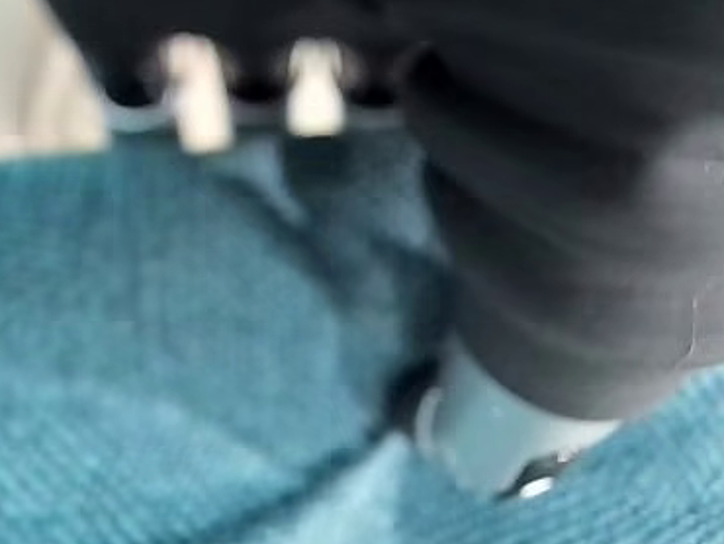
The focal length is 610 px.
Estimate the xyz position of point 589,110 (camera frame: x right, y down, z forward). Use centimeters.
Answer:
(2.2, -1.5, 6.2)

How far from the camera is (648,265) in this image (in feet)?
0.218

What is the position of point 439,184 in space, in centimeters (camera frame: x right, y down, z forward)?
(0.9, -1.1, 7.7)

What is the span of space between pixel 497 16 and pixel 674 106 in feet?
0.060

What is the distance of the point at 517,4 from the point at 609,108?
13 mm

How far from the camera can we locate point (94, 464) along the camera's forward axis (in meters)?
0.093

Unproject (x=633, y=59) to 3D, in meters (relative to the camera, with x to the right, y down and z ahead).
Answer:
(0.023, -0.018, 0.056)

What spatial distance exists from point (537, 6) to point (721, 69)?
0.017 m

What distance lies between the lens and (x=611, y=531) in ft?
0.335

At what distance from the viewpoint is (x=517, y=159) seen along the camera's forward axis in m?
0.067

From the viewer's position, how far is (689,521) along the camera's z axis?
0.103 metres

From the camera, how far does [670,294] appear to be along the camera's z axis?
0.226 feet

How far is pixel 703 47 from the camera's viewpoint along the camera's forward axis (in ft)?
0.175

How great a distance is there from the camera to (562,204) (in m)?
0.065

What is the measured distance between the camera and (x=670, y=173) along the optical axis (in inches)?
2.40

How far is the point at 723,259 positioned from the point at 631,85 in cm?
2.2
